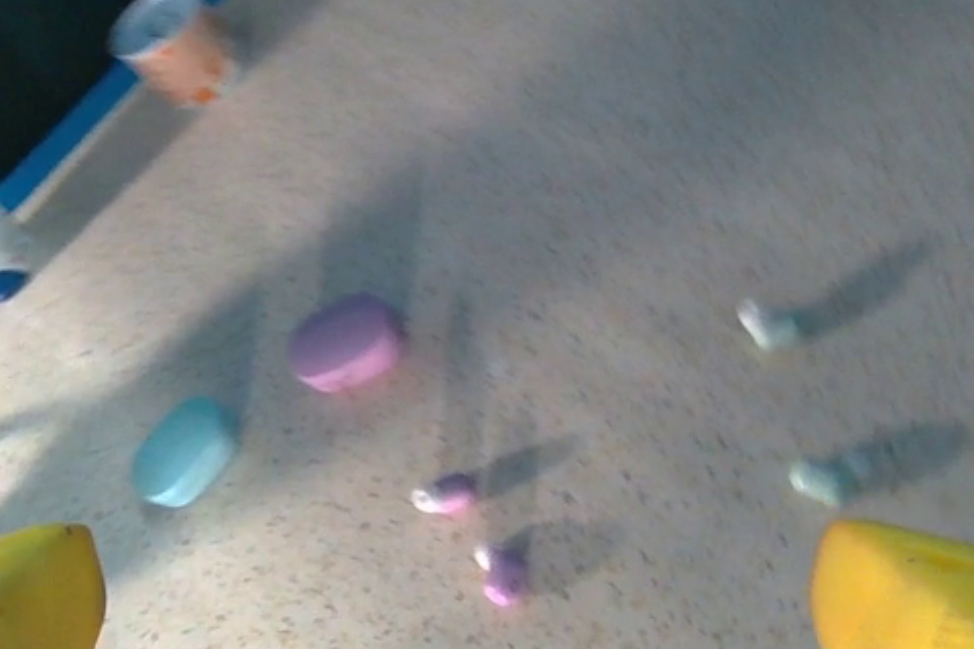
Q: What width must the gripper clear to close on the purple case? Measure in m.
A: 0.060
